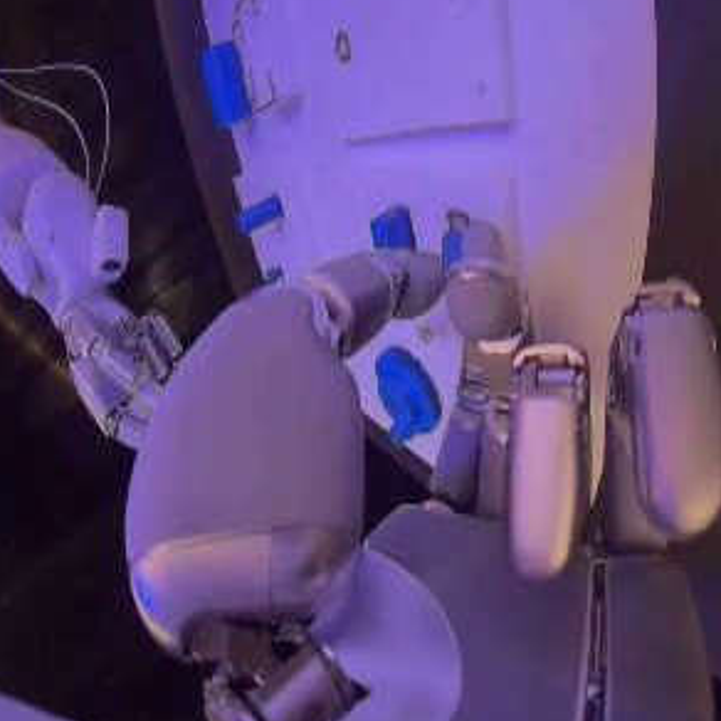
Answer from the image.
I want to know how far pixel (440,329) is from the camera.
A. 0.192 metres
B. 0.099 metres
A
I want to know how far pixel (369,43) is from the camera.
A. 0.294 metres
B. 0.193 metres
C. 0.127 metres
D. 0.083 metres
C
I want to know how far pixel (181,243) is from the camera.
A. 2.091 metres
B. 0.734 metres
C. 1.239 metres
C
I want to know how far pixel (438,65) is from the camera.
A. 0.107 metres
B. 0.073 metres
A
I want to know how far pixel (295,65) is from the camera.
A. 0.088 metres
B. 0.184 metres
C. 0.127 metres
B
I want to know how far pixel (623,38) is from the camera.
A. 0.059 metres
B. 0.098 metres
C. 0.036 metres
A
